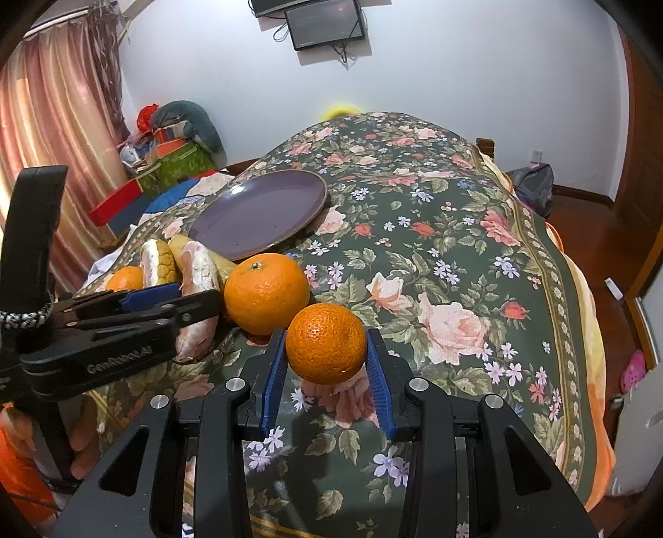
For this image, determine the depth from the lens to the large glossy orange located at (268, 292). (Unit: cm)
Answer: 16.2 cm or so.
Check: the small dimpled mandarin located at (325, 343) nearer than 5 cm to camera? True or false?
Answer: False
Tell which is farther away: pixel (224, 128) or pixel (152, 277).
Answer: Pixel (224, 128) sits farther back.
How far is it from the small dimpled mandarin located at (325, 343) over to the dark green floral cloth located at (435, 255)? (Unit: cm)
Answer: My estimate is 16.2 cm.
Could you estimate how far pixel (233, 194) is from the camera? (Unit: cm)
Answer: 36.9 cm.
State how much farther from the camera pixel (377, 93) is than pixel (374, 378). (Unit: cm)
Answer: 107.3 cm, approximately.
